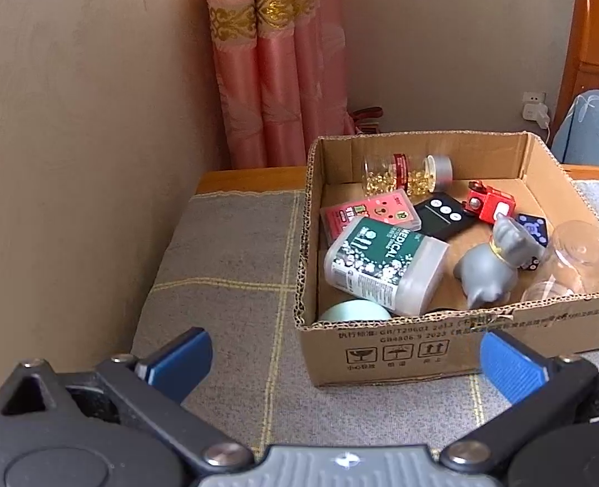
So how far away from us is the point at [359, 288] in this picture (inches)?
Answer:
roughly 12.3 inches
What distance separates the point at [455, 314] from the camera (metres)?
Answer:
roughly 0.239 metres
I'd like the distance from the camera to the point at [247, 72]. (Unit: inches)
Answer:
roughly 21.4 inches
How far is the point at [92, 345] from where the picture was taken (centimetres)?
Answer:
roughly 31.4 centimetres
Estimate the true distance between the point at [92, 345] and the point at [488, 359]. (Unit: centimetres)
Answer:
roughly 30.9 centimetres
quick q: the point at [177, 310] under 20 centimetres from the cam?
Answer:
no
